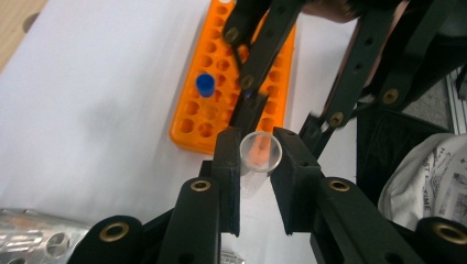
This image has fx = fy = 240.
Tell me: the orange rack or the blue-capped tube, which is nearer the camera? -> the blue-capped tube
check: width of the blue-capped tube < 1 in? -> yes
